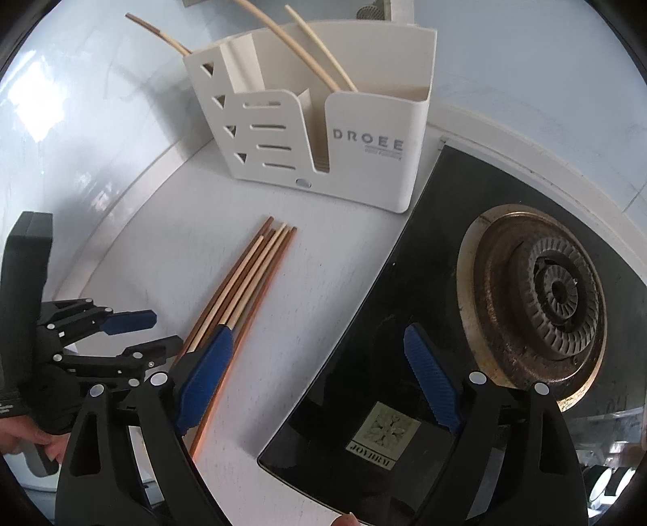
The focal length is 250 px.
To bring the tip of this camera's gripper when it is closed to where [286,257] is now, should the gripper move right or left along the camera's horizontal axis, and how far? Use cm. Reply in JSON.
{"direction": "left", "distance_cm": 3.4}

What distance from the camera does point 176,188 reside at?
0.974 ft

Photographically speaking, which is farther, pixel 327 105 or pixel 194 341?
pixel 194 341

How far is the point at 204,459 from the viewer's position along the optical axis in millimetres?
139

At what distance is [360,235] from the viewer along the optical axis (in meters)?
0.221

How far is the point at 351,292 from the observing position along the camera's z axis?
0.197 metres

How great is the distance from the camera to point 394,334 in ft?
0.563

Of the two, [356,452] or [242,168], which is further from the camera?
[242,168]

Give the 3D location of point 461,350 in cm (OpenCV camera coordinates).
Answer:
(10.2, 6.3, 15.6)

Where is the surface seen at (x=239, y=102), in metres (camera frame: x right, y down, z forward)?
(-0.072, -0.140, 0.173)

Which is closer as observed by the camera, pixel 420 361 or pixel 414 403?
pixel 420 361

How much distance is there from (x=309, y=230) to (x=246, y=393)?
0.152m

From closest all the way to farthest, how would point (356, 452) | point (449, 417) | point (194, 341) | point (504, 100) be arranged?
1. point (449, 417)
2. point (356, 452)
3. point (194, 341)
4. point (504, 100)

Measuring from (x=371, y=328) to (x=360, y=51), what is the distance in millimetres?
213

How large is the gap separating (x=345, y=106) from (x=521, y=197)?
0.739ft

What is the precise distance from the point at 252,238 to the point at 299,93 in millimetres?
147

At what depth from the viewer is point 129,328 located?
0.529 feet

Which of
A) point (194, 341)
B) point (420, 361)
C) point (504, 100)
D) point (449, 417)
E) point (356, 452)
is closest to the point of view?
point (449, 417)

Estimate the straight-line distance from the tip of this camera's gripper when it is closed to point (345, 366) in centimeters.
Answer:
5.4

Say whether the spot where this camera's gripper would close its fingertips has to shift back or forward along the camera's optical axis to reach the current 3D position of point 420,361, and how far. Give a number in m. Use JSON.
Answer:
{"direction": "back", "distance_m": 0.036}

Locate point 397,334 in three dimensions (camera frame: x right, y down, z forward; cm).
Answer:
(5.4, 5.0, 17.1)

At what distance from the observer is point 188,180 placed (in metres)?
0.301

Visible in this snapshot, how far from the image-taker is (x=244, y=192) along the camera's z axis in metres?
0.268

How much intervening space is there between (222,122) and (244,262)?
0.458 feet

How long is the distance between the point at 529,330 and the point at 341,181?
20.6 centimetres

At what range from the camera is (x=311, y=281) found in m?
0.206

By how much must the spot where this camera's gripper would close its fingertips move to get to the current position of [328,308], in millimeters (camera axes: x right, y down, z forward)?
(3, -3, 64)
